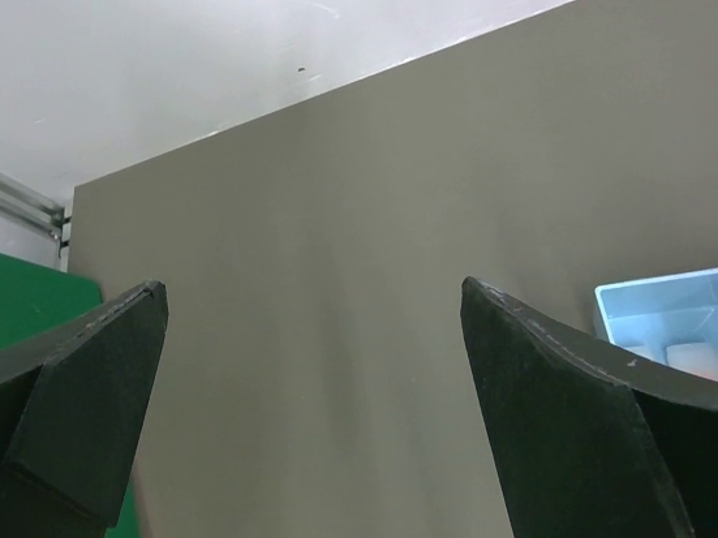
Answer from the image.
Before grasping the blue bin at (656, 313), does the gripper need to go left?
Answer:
no
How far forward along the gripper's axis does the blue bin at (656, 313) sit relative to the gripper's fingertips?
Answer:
0.079 m
